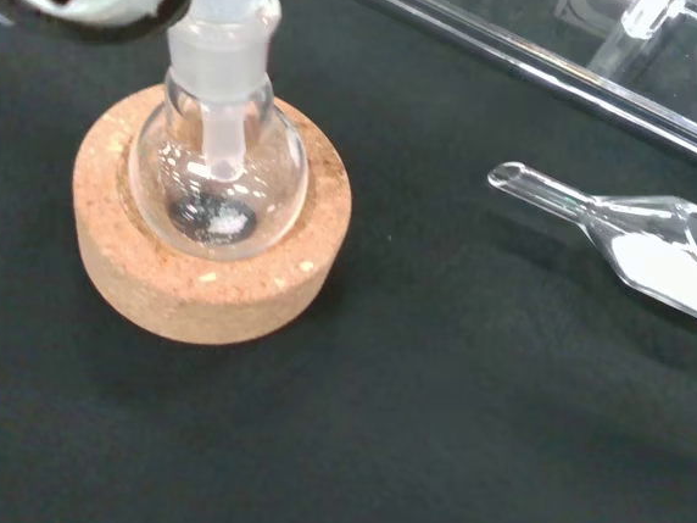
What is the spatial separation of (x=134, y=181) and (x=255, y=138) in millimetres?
39

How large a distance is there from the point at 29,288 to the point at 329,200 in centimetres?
9.0

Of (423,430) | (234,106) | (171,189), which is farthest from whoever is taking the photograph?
(423,430)

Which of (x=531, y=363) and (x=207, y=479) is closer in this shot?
(x=207, y=479)

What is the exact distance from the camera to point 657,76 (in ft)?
1.091

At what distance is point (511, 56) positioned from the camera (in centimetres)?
31.9

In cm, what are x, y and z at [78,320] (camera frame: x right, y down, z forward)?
(-7.7, 1.7, 21.6)

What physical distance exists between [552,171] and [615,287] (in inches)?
2.08

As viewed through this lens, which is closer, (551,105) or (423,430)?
(423,430)

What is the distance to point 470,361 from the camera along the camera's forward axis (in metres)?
0.242

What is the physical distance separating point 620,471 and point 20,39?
0.246m

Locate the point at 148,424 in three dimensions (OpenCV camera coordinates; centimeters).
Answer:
(-5.5, 4.5, 20.6)

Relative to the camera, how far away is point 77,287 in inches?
8.70

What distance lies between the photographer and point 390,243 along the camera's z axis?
10.13 inches

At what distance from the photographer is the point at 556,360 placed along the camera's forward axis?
250mm

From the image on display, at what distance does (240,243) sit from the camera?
207 millimetres

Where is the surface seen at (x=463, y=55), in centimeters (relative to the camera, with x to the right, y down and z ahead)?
(4.9, -8.7, 31.5)

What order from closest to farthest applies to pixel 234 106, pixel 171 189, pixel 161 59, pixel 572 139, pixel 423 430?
pixel 234 106, pixel 171 189, pixel 423 430, pixel 161 59, pixel 572 139

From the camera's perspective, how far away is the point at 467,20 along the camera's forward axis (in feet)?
1.057

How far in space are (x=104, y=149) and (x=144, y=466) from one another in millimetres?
88

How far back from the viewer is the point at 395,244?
0.258 m

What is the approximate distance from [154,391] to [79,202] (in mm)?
56

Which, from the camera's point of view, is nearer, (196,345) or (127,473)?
(127,473)
